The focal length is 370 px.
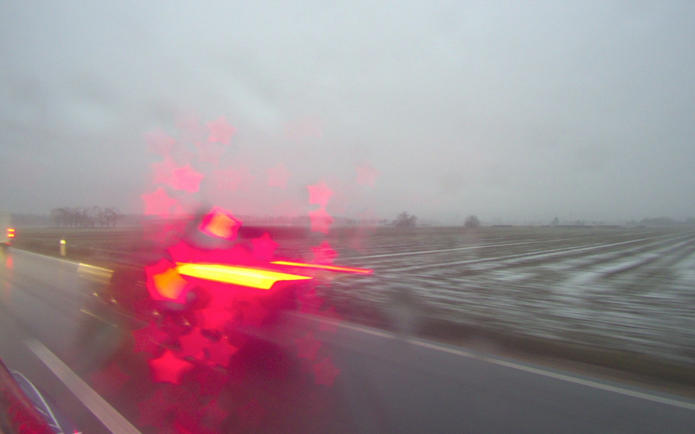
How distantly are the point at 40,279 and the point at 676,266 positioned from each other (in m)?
32.0

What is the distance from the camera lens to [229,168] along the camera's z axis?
290 centimetres

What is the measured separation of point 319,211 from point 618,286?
16.3 m

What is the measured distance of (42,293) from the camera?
8.17 metres

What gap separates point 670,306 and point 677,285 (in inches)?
229

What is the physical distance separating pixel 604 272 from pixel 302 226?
22.8m

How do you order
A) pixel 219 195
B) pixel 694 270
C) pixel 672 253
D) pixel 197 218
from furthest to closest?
pixel 672 253, pixel 694 270, pixel 197 218, pixel 219 195

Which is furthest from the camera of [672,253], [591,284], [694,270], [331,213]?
[672,253]

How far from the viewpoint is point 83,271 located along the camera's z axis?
1230 cm

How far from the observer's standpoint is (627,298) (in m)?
13.2

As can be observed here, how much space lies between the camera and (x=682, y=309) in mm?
11378

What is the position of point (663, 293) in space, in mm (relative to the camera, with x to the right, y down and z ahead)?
(11770, 2749, 14217)

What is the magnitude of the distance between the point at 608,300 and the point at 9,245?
28.9 metres

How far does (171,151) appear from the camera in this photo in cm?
336

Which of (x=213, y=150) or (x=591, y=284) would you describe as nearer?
(x=213, y=150)

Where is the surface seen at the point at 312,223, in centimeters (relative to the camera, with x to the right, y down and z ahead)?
(-30, 5, 316)

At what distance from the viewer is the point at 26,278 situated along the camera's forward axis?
10327mm

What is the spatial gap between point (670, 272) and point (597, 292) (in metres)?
10.8

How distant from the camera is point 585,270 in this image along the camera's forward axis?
21.5m

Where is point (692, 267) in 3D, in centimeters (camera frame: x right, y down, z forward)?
(2061, 293, 2281)

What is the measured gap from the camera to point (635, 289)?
14720 millimetres

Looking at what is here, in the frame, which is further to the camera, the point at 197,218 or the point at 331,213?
the point at 331,213
